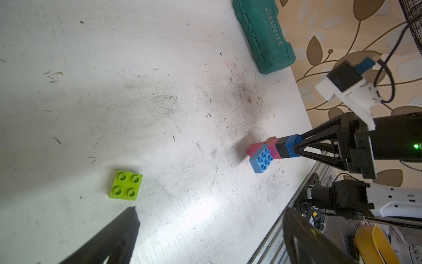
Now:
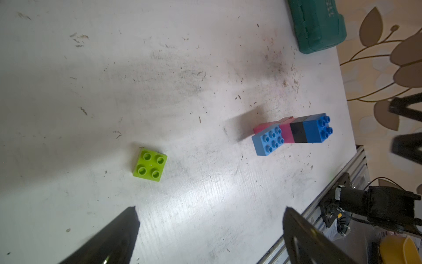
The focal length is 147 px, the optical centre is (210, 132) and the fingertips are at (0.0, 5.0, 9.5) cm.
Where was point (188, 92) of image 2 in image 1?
[161, 115]
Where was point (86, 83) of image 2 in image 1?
[60, 115]
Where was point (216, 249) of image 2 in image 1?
[199, 263]
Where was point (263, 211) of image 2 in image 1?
[242, 219]
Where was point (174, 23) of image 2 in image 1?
[145, 57]
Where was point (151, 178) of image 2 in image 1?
[127, 197]
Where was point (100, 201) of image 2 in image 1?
[75, 228]
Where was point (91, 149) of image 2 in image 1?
[65, 177]
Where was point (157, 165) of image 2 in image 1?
[133, 184]
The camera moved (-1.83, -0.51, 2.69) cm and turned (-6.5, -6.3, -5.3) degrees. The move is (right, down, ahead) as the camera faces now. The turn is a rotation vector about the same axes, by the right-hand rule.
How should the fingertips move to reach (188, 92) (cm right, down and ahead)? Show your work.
Same point in image 1: (161, 115)
Lens distortion: small
Corrected for the turn = (161, 115) rotated by (6.5, 6.3, 5.3) degrees = (180, 95)
Parallax in x = 180 − 188 = -8 px, too small to triangulate
Estimated depth ≈ 23.2 cm
Right of the camera ≈ -3.4 cm
Down from the camera ≈ -5.8 cm
From the fingertips = (right, down, depth) − fingertips = (-3.4, -5.8, 23.2) − (0.0, 5.0, 9.5) = (-3.4, -10.8, 13.7) cm
Between the fingers? no
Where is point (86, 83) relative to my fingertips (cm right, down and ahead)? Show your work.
Same point in image 1: (60, 115)
Lens distortion: small
Corrected for the turn = (60, 115) rotated by (6.5, 6.3, 5.3) degrees = (90, 88)
Parallax in y = 88 − 83 = 5 px, too small to triangulate
Estimated depth ≈ 16.9 cm
Right of the camera ≈ -14.4 cm
Down from the camera ≈ -5.2 cm
From the fingertips = (right, down, depth) − fingertips = (-14.4, -5.2, 16.9) − (0.0, 5.0, 9.5) = (-14.4, -10.2, 7.4) cm
Between the fingers? no
